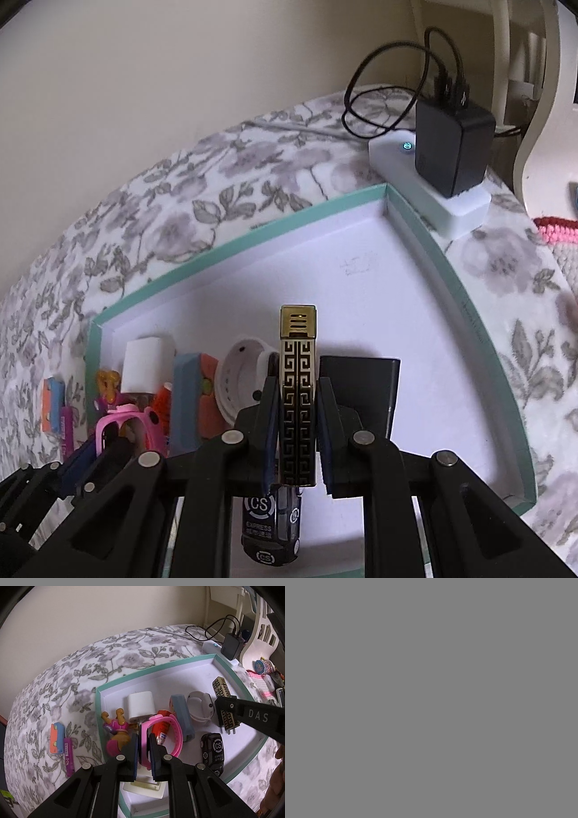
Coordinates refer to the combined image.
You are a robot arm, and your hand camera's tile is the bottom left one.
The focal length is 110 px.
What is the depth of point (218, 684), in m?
0.13
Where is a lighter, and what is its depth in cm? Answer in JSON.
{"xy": [223, 693], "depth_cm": 12.3}
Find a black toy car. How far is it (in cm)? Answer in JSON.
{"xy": [213, 750], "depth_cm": 11.6}
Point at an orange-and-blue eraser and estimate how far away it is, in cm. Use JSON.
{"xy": [57, 740], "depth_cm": 16.6}
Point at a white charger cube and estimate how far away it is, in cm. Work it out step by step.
Pixel: (140, 704)
Opposite edges: (128, 708), (154, 702)
Span in the image = sqrt((154 - 128)**2 + (708 - 702)**2) = 27 px
Physical span ~ 4.0 cm
Distance = focal length * physical span / span in the image = 110 * 4.0 / 27 = 16.3 cm
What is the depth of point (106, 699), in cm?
21.1
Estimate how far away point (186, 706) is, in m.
0.14
